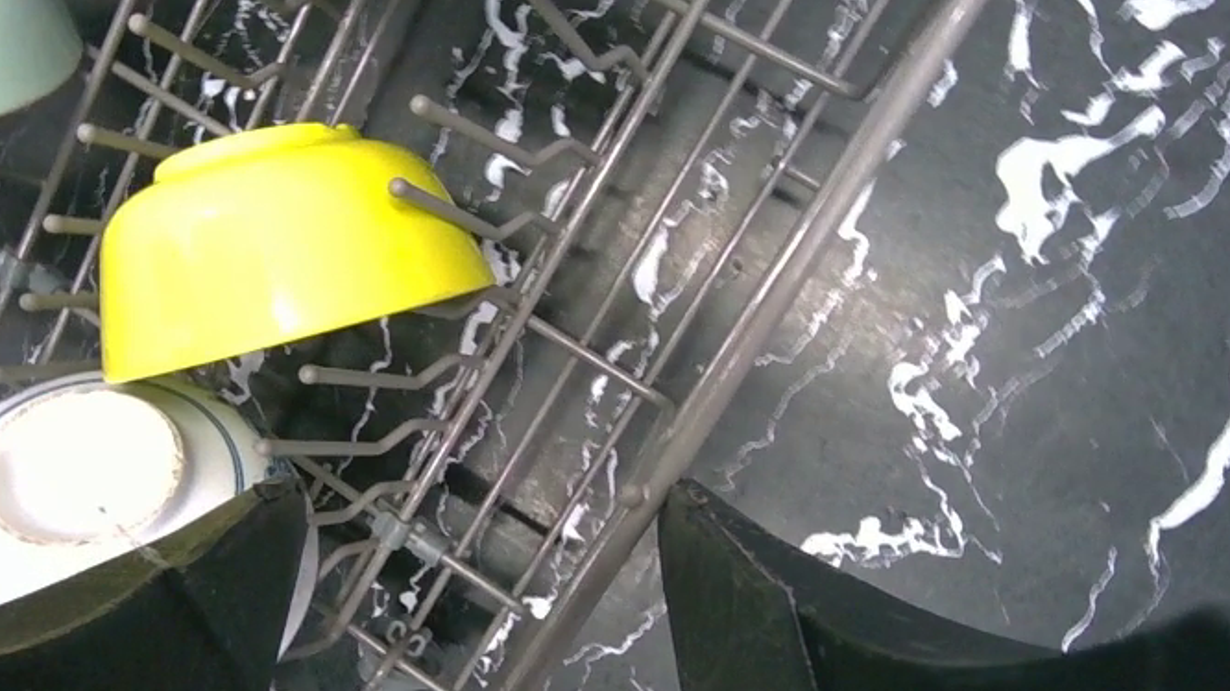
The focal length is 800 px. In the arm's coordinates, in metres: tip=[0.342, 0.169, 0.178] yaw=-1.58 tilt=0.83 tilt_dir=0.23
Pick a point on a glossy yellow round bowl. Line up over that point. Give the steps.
Glossy yellow round bowl: at (268, 248)
Spot straight below the gripper: (598, 412)
Error right in the image: about -0.061 m
Error up in the image: about 0.050 m
Image right, in the arm's axes = (cos(yaw), sin(yaw)) = (cos(-1.58), sin(-1.58)) = (-0.009, -1.000)
Image up, in the arm's axes = (-sin(yaw), cos(yaw)) = (1.000, -0.009)
Move = error right * image right + error up * image up = -0.061 * (-0.009, -1.000) + 0.050 * (1.000, -0.009) = (0.051, 0.061) m
New position = tip + move = (0.342, 0.169) + (0.051, 0.061) = (0.393, 0.230) m
Length of the move = sqrt(0.051^2 + 0.061^2) = 0.080 m
Already lined up (within 0.02 m)? 0.080 >= 0.02, so no
